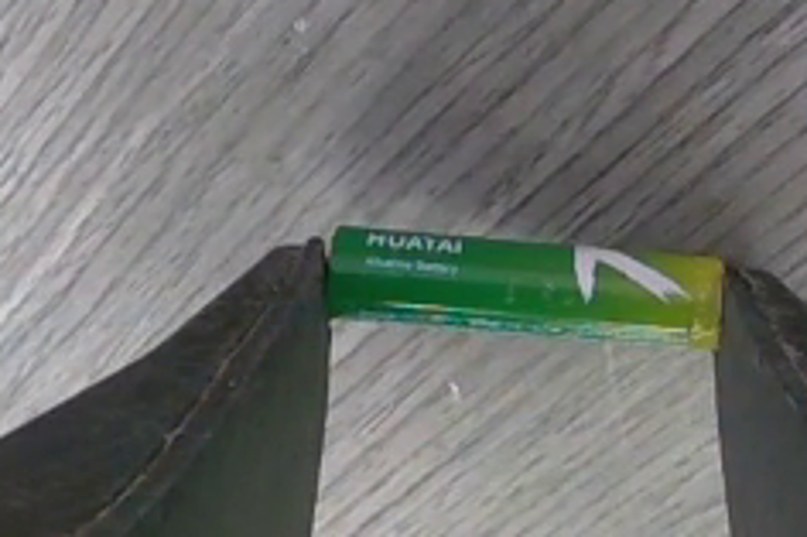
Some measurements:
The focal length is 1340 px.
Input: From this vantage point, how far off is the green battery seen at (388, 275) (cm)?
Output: Maybe 14.2 cm.
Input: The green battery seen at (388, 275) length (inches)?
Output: Somewhere around 1.6 in.
